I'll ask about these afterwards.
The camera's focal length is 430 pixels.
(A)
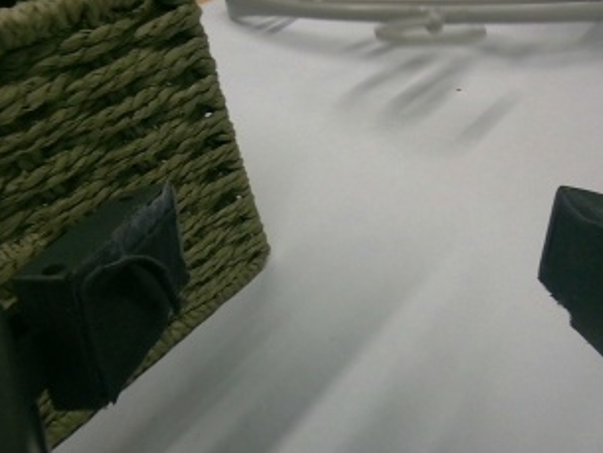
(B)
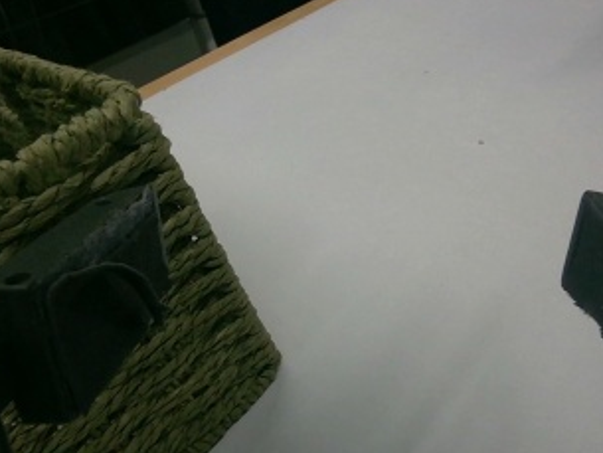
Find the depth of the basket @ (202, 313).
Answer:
Roughly 13.2 centimetres.
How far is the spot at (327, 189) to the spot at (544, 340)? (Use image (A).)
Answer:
Roughly 12.0 centimetres in a straight line.
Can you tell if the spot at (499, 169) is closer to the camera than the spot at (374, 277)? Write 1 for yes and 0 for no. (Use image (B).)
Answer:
0
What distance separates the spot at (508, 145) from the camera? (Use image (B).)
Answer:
24.4 centimetres or so.
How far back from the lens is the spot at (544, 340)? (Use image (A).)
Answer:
Roughly 14.5 centimetres.
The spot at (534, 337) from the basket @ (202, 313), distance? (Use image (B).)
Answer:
I'd say 12.0 centimetres.
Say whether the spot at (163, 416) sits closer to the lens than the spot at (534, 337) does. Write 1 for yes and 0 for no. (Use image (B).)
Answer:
1
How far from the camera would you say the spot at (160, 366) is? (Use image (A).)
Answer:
16.1 centimetres or so.
